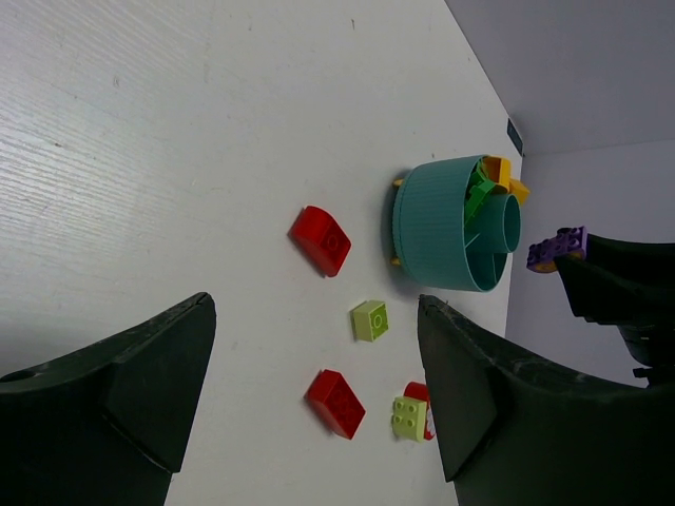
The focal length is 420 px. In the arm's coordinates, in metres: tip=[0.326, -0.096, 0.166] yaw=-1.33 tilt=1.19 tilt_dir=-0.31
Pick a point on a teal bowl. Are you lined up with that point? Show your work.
Teal bowl: at (444, 255)
Where the gripper would land if lowered straight down: (117, 289)
Gap right in the image ~ 0.279 m
Gap up in the image ~ 0.026 m
Image right, in the arm's axes = (cos(yaw), sin(yaw)) = (cos(-1.33), sin(-1.33)) = (0.238, -0.971)
Image up, in the arm's axes = (-sin(yaw), cos(yaw)) = (0.971, 0.238)
Move = gap right * image right + gap up * image up = 0.279 * (0.238, -0.971) + 0.026 * (0.971, 0.238) = (0.092, -0.265) m
Target = tip + move = (0.326, -0.096) + (0.092, -0.265) = (0.418, -0.361) m
Distance to move = sqrt(0.092**2 + (-0.265)**2) = 0.281 m
Lined up (within 0.02 m)? 0.281 >= 0.02, so no
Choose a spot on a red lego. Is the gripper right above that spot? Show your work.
Red lego: at (331, 397)
Where the gripper would land if lowered straight down: (117, 289)
Gap right in the image ~ 0.176 m
Gap up in the image ~ -0.101 m
Image right, in the arm's axes = (cos(yaw), sin(yaw)) = (cos(-1.33), sin(-1.33)) = (0.238, -0.971)
Image up, in the arm's axes = (-sin(yaw), cos(yaw)) = (0.971, 0.238)
Move = gap right * image right + gap up * image up = 0.176 * (0.238, -0.971) + (-0.101) * (0.971, 0.238) = (-0.056, -0.195) m
Target = tip + move = (0.326, -0.096) + (-0.056, -0.195) = (0.270, -0.291) m
Distance to move = sqrt((-0.056)**2 + (-0.195)**2) = 0.203 m
Lined up (within 0.02 m)? 0.203 >= 0.02, so no
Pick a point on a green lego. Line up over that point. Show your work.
Green lego: at (369, 318)
Where the gripper would land if lowered straight down: (117, 289)
Gap right in the image ~ 0.230 m
Gap up in the image ~ -0.036 m
Image right, in the arm's axes = (cos(yaw), sin(yaw)) = (cos(-1.33), sin(-1.33)) = (0.238, -0.971)
Image up, in the arm's axes = (-sin(yaw), cos(yaw)) = (0.971, 0.238)
Move = gap right * image right + gap up * image up = 0.230 * (0.238, -0.971) + (-0.036) * (0.971, 0.238) = (0.020, -0.232) m
Target = tip + move = (0.326, -0.096) + (0.020, -0.232) = (0.346, -0.328) m
Distance to move = sqrt(0.020**2 + (-0.232)**2) = 0.233 m
Already lined up (within 0.02 m)? 0.233 >= 0.02, so no
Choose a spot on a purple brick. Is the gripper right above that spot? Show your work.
Purple brick: at (571, 239)
Where the gripper would land if lowered straight down: (117, 289)
Gap right in the image ~ 0.364 m
Gap up in the image ~ 0.043 m
Image right, in the arm's axes = (cos(yaw), sin(yaw)) = (cos(-1.33), sin(-1.33)) = (0.238, -0.971)
Image up, in the arm's axes = (-sin(yaw), cos(yaw)) = (0.971, 0.238)
Move = gap right * image right + gap up * image up = 0.364 * (0.238, -0.971) + 0.043 * (0.971, 0.238) = (0.128, -0.343) m
Target = tip + move = (0.326, -0.096) + (0.128, -0.343) = (0.454, -0.439) m
Distance to move = sqrt(0.128**2 + (-0.343)**2) = 0.366 m
Lined up (within 0.02 m)? 0.366 >= 0.02, so no
